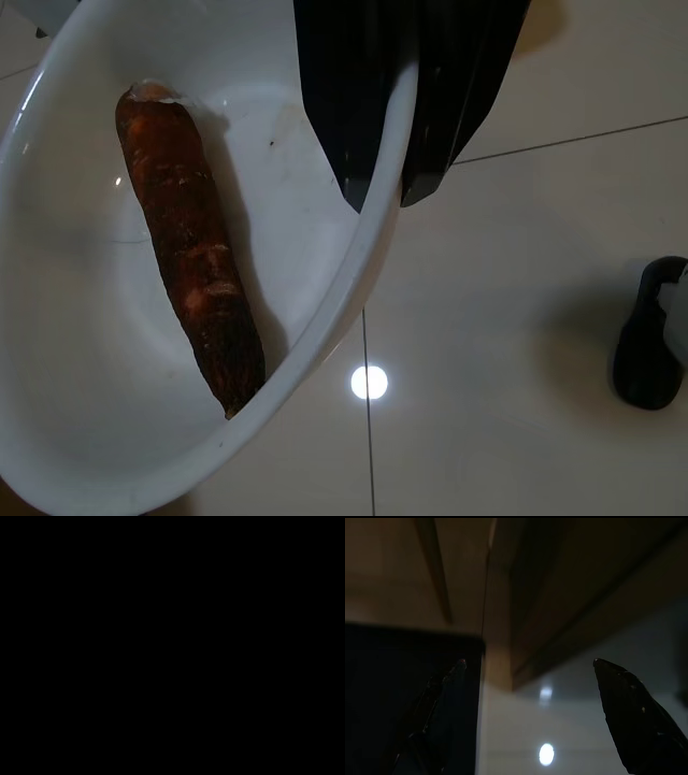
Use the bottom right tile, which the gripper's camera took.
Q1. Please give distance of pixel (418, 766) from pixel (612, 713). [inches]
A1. 3.0 in

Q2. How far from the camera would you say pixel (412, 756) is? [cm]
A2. 6.4 cm

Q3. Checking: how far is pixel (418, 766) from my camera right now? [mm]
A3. 65 mm

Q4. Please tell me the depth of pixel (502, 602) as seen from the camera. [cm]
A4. 85.3 cm

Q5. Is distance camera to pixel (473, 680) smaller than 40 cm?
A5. no

